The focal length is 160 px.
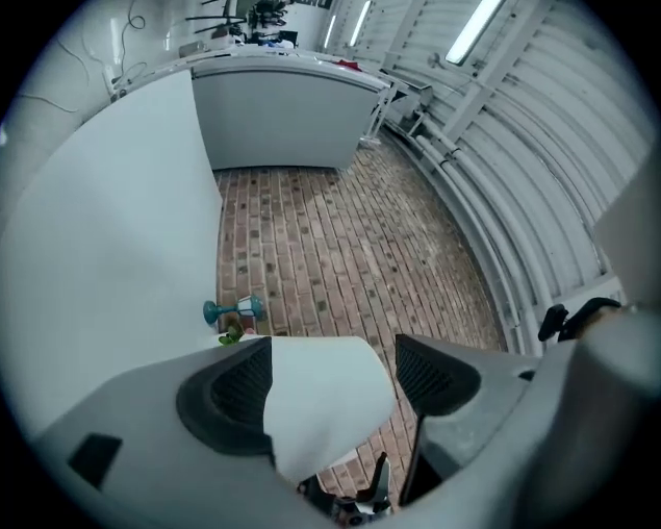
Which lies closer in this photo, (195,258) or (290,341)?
(290,341)

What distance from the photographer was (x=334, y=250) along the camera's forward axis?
73.3 centimetres

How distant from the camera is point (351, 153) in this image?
820 mm

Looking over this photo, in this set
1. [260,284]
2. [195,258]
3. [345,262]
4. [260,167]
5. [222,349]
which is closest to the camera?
[222,349]

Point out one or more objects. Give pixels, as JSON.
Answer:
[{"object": "shade", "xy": [321, 410]}]

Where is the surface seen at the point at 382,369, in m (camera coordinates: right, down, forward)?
(0.066, 0.135, 0.176)

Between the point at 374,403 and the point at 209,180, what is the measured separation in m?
0.834

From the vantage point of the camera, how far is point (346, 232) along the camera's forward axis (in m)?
0.793

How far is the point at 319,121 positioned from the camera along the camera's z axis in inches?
23.75

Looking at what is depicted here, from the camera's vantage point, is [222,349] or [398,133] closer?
[222,349]

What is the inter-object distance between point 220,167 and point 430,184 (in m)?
1.773

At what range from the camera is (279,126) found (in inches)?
22.99

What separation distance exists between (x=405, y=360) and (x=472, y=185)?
5.350 feet

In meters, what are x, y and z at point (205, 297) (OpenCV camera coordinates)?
(-0.408, 0.109, 0.434)

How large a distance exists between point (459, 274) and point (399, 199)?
687 mm

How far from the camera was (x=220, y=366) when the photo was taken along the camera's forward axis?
4.6 centimetres

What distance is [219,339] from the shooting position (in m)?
0.355

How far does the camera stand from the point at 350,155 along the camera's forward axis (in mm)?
836
